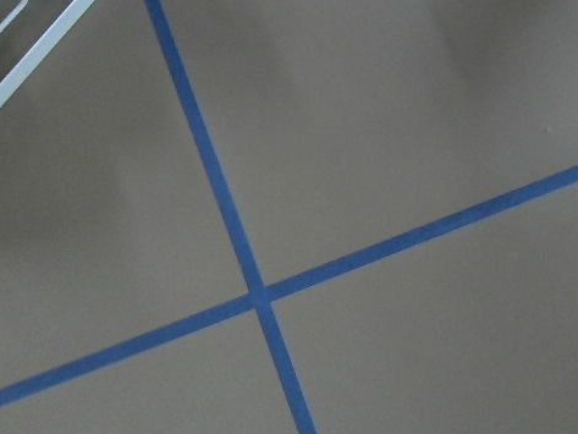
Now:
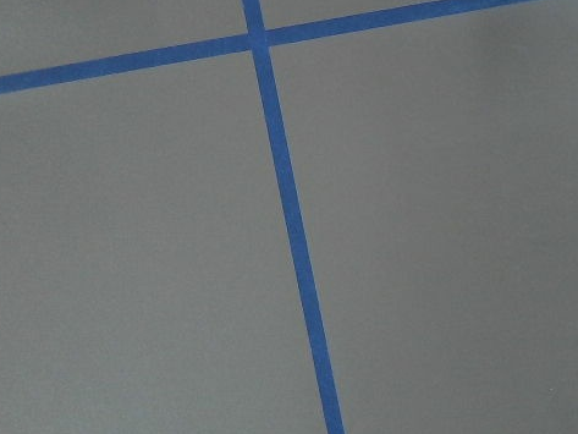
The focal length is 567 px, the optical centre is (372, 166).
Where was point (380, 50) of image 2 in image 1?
[378, 284]
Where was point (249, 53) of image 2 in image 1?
[253, 312]
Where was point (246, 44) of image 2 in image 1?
[248, 304]
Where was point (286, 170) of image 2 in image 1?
[306, 425]
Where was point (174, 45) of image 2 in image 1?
[180, 319]
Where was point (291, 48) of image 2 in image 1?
[291, 299]
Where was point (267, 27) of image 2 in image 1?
[266, 284]
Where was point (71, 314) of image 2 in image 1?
out of view
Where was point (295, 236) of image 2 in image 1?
out of view
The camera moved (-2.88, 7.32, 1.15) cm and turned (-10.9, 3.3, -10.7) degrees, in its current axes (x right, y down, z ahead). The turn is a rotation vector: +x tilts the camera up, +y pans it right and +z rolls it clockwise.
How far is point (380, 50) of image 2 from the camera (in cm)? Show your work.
Match in image 1: (378, 284)
Lens distortion: small
Corrected for the turn = (378, 284) rotated by (10.9, -3.3, 10.7) degrees = (334, 171)
Parallax in y = 171 - 50 = 121 px
Pixels from centre = 171 - 166 = 5 px
Depth = (focal length * move down - pixels from centre * move ahead) / parallax = (567 * 7.32 - 5 * 1.15) / 121 = (4150.44 - 5.75) / 121 = 4144.69 / 121 = 34.3 cm
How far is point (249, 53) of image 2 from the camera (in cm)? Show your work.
Match in image 1: (253, 312)
Lens distortion: small
Corrected for the turn = (253, 312) rotated by (10.9, -3.3, 10.7) degrees = (207, 176)
Parallax in y = 176 - 53 = 123 px
Pixels from centre = 176 - 166 = 10 px
Depth = (focal length * move down - pixels from centre * move ahead) / parallax = (567 * 7.32 - 10 * 1.15) / 123 = (4150.44 - 11.5) / 123 = 4138.94 / 123 = 33.6 cm
